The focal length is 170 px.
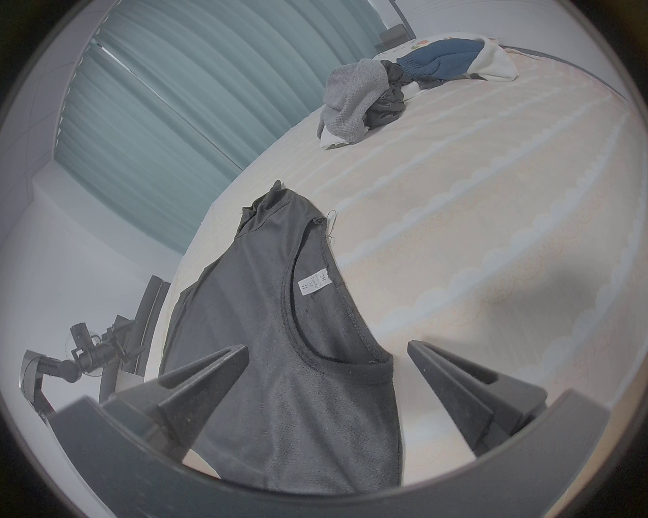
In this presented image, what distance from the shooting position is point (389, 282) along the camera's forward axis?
140 mm

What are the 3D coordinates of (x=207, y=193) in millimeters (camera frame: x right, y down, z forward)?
(-1189, -681, 1532)

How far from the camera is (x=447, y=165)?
0.515 feet

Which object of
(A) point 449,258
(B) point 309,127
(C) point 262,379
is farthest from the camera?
(B) point 309,127

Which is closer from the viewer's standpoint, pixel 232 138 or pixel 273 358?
pixel 273 358

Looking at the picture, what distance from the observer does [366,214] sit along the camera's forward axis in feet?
0.634

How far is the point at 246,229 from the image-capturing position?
36.2 cm

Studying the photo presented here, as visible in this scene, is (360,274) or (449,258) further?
(360,274)

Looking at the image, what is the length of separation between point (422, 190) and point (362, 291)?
125mm

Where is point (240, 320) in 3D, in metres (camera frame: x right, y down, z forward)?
(-0.116, 0.085, 0.224)

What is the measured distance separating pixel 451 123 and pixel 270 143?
149.6 cm

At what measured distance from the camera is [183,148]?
1.144 metres

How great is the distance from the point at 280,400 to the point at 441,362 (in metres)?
0.137

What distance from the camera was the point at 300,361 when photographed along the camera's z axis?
13.9 centimetres

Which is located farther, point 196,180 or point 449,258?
point 196,180

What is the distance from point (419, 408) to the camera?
0.266 ft

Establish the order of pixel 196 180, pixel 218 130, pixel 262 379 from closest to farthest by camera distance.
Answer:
pixel 262 379
pixel 218 130
pixel 196 180

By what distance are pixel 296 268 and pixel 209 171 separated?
69.84 inches

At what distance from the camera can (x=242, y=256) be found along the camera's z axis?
317 millimetres

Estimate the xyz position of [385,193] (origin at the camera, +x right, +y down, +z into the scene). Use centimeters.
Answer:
(7.3, -7.7, 19.2)

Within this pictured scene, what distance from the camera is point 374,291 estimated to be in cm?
14.4

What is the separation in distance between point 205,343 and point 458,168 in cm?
43.1

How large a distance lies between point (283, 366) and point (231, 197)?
906 millimetres
